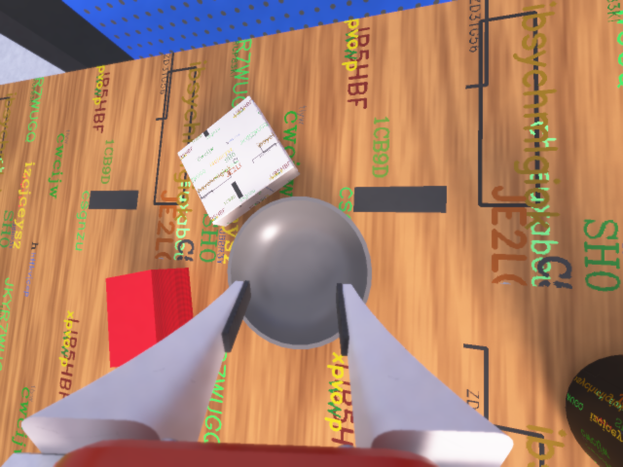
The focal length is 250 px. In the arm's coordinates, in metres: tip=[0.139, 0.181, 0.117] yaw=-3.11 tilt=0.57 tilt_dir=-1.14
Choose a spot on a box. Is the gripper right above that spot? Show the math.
Box: pixel (237, 163)
Where the gripper would land: (326, 277)
Error right in the picture ≈ -0.077 m
Error up in the picture ≈ 0.093 m
Picture right, in the arm's axes = (cos(yaw), sin(yaw)) = (cos(-3.11), sin(-3.11)) = (-1.000, -0.032)
Picture up, in the arm's axes = (-sin(yaw), cos(yaw)) = (0.032, -1.000)
Move = error right × picture right + error up × picture up = -0.077 × (-1.000, -0.032) + 0.093 × (0.032, -1.000) = (0.080, -0.091) m
Goal = tip + move = (0.139, 0.181) + (0.080, -0.091) = (0.219, 0.090) m
Length of the move = √(0.080² + (-0.091)²) = 0.121 m
Lined up (within 0.02 m)? 0.121 ≥ 0.02, so no
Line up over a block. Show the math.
Block: pixel (145, 309)
Where the gripper would land: (326, 277)
Error right in the picture ≈ -0.139 m
Error up in the picture ≈ -0.029 m
Picture right, in the arm's axes = (cos(yaw), sin(yaw)) = (cos(-3.11), sin(-3.11)) = (-1.000, -0.032)
Picture up, in the arm's axes = (-sin(yaw), cos(yaw)) = (0.032, -1.000)
Move = error right × picture right + error up × picture up = -0.139 × (-1.000, -0.032) + (-0.029) × (0.032, -1.000) = (0.138, 0.033) m
Goal = tip + move = (0.139, 0.181) + (0.138, 0.033) = (0.277, 0.214) m
Length of the move = √(0.138² + 0.033²) = 0.142 m
Lined up before moving (within 0.02 m)? 0.142 ≥ 0.02, so no
